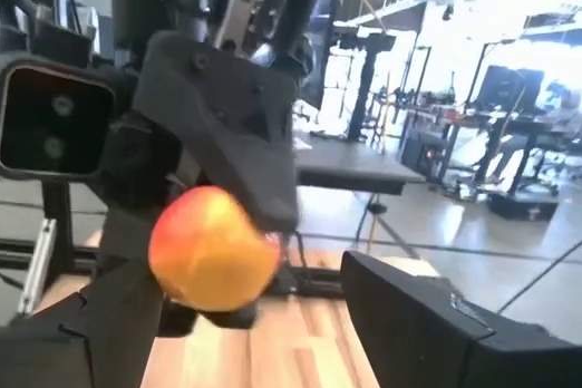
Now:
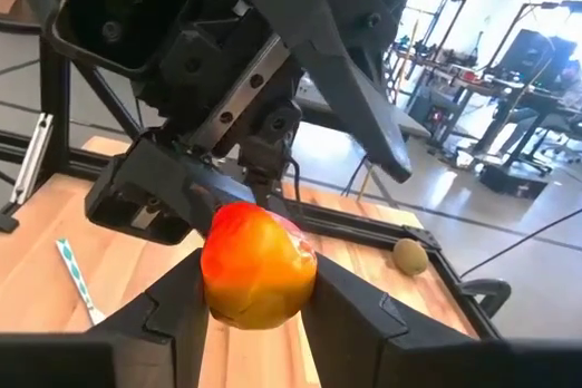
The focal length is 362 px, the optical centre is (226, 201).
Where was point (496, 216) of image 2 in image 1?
[515, 244]
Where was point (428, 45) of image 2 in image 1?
[406, 90]
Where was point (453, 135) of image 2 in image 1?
[450, 170]
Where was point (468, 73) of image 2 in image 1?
[450, 110]
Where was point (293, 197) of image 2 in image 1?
[300, 264]
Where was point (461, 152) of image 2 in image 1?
[462, 185]
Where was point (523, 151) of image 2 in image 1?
[524, 174]
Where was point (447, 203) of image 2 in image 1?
[461, 238]
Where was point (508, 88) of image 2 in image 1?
[492, 119]
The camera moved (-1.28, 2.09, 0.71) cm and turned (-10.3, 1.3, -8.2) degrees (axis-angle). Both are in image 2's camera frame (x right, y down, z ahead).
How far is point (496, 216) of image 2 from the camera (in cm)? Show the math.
In image 1: (515, 244)
Lens distortion: small
Corrected for the turn = (515, 244) rotated by (10.3, -1.3, 8.2) degrees = (494, 218)
Parallax in x = 494 - 496 = -2 px, too small to triangulate
Depth by eye ≈ 317.6 cm
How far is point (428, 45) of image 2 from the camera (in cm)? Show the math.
In image 1: (406, 90)
Lens distortion: small
Corrected for the turn = (406, 90) rotated by (10.3, -1.3, 8.2) degrees = (427, 45)
Parallax in x = 427 - 428 = -1 px, too small to triangulate
Depth by eye ≈ 446.8 cm
